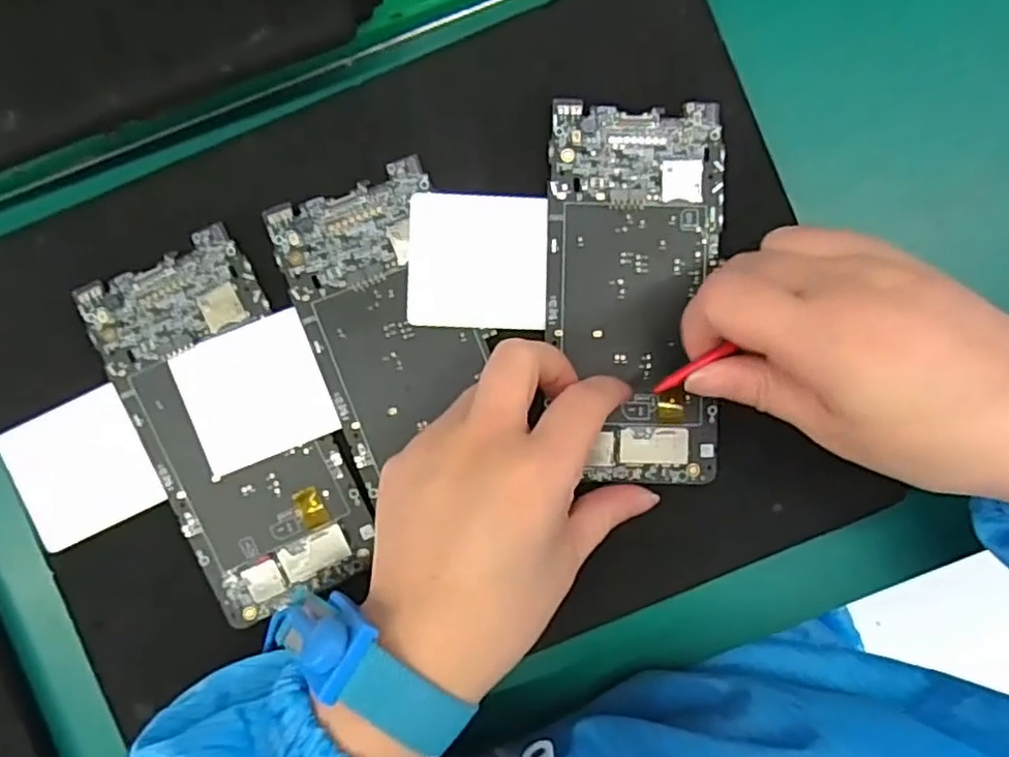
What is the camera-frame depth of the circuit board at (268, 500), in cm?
28.8
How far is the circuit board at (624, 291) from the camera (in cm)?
28.7
